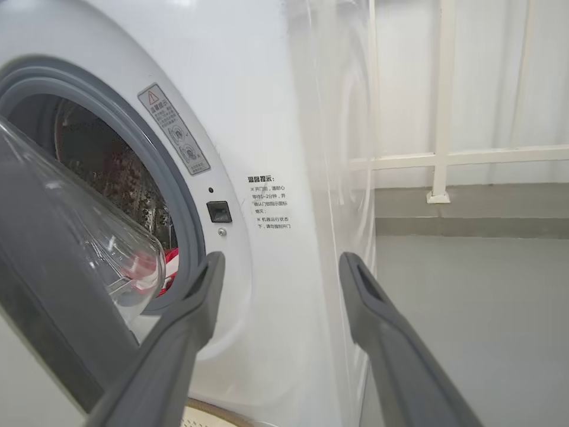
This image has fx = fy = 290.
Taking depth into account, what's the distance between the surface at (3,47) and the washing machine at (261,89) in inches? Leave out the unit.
11.8
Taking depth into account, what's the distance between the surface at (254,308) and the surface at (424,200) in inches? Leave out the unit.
41.3
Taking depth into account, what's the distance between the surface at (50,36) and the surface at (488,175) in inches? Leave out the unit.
54.2
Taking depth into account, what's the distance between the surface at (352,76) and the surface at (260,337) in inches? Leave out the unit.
13.7
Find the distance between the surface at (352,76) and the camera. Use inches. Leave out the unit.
15.6
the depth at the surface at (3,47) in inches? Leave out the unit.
11.3
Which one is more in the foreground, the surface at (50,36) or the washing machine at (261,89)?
washing machine at (261,89)
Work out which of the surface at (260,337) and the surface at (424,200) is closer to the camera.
surface at (260,337)
